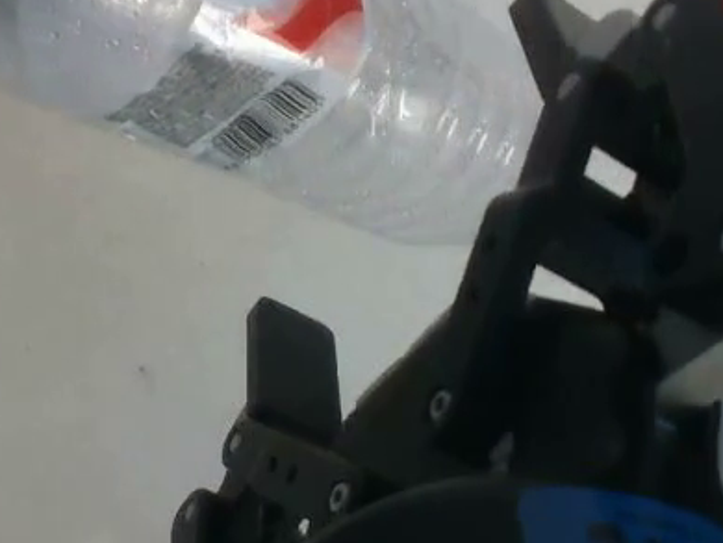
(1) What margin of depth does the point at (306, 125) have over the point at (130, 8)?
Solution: 43 millimeters
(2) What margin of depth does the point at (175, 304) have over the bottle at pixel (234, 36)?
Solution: 170 millimeters
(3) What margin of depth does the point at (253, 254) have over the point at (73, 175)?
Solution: 72 millimeters
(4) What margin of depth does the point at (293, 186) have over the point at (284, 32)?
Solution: 45 millimeters
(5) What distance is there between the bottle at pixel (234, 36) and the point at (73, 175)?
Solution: 114 millimeters
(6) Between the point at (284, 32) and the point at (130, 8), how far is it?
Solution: 35 millimeters
